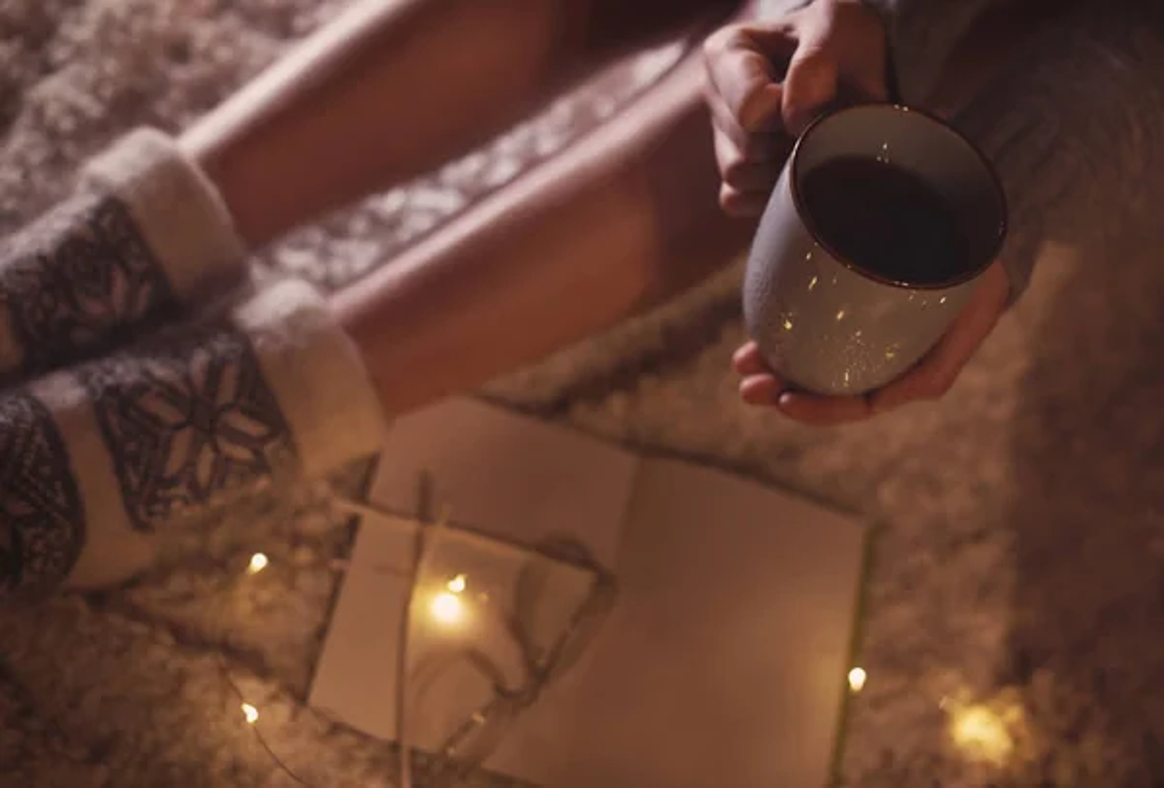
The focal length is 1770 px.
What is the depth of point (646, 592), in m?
0.884
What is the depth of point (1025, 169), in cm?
78.9
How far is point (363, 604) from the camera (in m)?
0.865
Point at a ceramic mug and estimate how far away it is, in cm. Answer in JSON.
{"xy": [848, 297], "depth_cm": 65.8}
